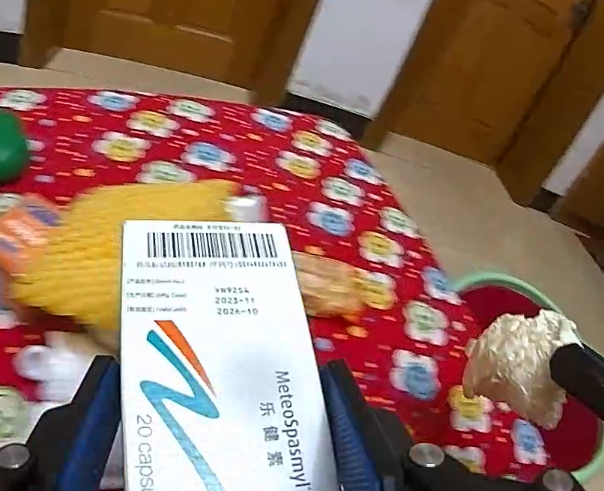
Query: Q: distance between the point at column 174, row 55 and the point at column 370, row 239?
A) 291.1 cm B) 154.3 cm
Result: B) 154.3 cm
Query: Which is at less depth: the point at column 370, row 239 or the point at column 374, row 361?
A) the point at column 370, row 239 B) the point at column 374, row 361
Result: B) the point at column 374, row 361
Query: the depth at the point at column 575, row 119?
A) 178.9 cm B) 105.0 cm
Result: A) 178.9 cm
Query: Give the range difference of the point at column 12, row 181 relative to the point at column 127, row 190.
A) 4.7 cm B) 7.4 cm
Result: B) 7.4 cm
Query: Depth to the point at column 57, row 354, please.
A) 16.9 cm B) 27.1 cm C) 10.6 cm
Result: A) 16.9 cm
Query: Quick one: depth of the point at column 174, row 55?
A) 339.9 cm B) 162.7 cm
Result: B) 162.7 cm
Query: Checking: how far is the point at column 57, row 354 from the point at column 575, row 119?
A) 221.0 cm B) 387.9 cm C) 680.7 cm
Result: A) 221.0 cm
